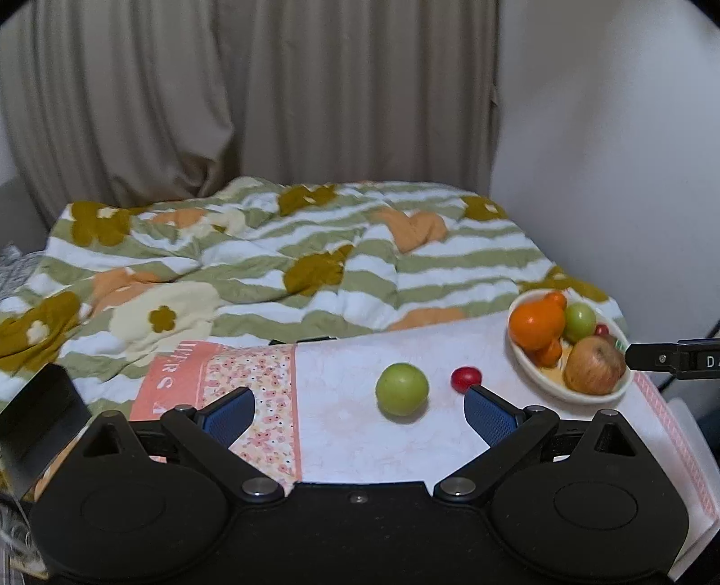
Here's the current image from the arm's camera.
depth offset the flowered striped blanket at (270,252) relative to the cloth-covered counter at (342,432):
549 mm
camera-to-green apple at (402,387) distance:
316 mm
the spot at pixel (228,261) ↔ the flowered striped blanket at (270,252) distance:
119 mm
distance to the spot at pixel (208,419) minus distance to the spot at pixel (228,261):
-750 mm
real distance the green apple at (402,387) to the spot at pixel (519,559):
278 mm
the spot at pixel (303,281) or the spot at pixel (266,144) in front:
the spot at pixel (303,281)
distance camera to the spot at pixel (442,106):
1232 mm
